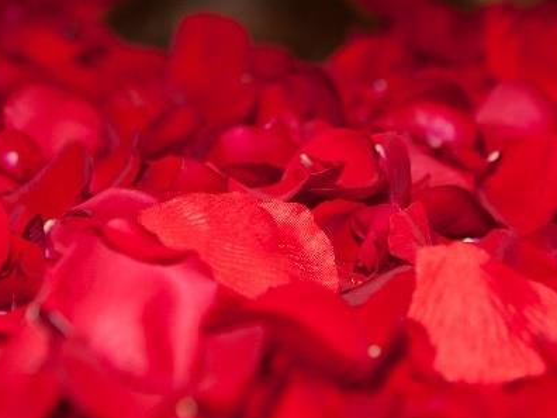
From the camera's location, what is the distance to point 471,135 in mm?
553

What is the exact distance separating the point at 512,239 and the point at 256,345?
0.13 m

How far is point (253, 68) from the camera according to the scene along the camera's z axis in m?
0.62

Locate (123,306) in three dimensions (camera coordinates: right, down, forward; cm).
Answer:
(-5, 3, 37)

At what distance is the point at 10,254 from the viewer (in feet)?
1.40

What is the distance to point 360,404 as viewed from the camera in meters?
0.35

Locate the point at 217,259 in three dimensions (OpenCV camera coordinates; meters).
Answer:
(-0.02, 0.02, 0.41)

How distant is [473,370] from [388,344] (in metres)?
0.03

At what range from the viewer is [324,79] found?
58 centimetres

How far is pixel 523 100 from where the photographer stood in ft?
1.89

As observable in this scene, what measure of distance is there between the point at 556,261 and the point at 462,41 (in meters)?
0.35

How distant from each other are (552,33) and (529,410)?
411 mm

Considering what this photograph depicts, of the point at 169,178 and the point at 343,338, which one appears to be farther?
the point at 169,178

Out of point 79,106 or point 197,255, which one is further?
point 79,106

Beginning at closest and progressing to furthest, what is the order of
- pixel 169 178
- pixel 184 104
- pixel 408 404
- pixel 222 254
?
pixel 408 404
pixel 222 254
pixel 169 178
pixel 184 104

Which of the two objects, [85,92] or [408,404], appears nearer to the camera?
[408,404]

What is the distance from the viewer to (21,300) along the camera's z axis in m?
0.42

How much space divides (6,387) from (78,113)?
0.22 metres

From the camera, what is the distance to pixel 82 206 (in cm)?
45

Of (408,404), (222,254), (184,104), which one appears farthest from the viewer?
(184,104)

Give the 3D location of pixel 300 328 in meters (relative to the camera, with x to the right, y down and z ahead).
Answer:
(0.01, 0.04, 0.36)

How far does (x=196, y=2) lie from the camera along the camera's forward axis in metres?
0.83

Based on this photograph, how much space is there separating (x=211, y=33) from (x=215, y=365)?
0.31 metres
